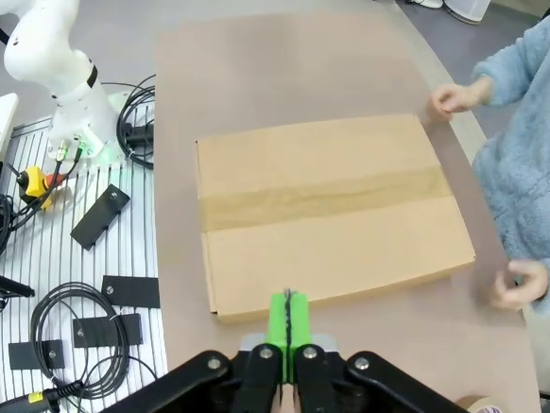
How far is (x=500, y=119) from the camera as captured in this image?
6.180ft

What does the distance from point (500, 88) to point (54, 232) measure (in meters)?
1.025

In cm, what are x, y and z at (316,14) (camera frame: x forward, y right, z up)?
(78.4, 10.9, 50.5)

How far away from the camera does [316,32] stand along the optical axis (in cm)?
74.7

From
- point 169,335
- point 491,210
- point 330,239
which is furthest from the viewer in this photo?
point 491,210

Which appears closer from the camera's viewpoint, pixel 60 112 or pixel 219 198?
pixel 219 198

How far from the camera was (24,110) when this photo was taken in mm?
1791

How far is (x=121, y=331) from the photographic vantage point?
0.558 meters

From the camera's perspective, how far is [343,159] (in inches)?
18.07

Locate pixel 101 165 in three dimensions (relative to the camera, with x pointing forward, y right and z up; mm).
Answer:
(725, -411, 100)

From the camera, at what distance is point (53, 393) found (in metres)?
0.474

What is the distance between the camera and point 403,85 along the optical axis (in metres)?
0.674

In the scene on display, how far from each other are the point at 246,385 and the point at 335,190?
1.204 feet

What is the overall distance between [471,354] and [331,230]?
320mm

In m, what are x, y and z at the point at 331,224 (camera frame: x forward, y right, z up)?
(0.416, 0.070, -0.022)

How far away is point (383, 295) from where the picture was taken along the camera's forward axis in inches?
18.88

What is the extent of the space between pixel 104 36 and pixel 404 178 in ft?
8.470

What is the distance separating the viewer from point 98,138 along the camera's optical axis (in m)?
0.708

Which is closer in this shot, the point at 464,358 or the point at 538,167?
the point at 464,358

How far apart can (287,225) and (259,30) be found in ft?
1.837

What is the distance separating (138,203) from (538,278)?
30.09 inches

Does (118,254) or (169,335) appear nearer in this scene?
(169,335)

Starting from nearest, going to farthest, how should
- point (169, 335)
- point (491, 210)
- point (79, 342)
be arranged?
point (169, 335)
point (79, 342)
point (491, 210)
